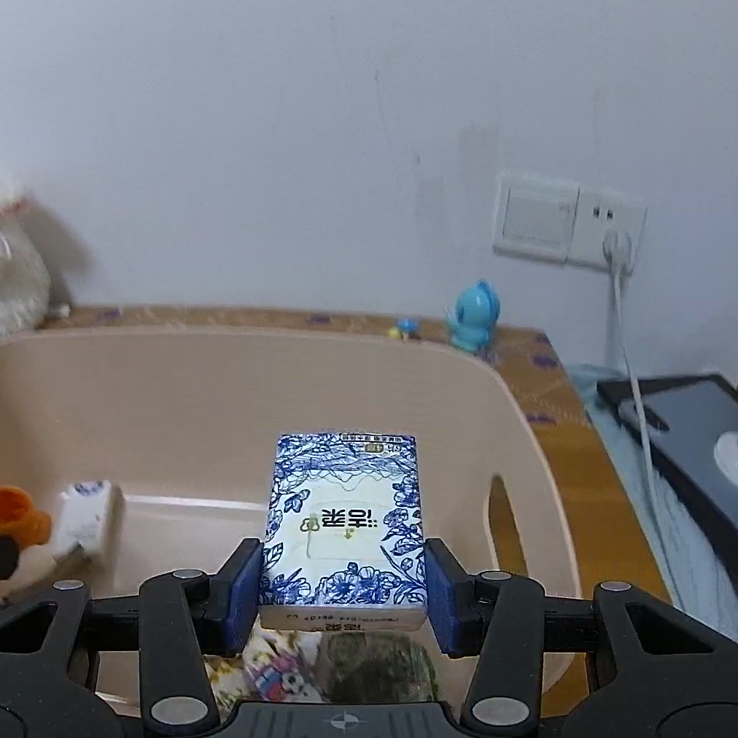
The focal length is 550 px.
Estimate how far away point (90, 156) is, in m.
0.509
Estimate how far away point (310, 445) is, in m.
0.160
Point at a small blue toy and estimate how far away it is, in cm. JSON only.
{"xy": [478, 308], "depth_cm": 51.3}
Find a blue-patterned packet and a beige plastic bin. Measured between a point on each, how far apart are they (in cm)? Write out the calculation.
Blue-patterned packet: at (345, 531), depth ~ 13.8 cm
Beige plastic bin: at (174, 413), depth ~ 30.7 cm
Difference across the image ~ 10.6 cm
Depth difference = 30.7 - 13.8 = 16.9 cm
Straight-line distance = sqrt(difference across the image**2 + depth difference**2) = sqrt(10.6**2 + 16.9**2) = 19.9 cm
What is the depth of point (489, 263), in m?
0.567
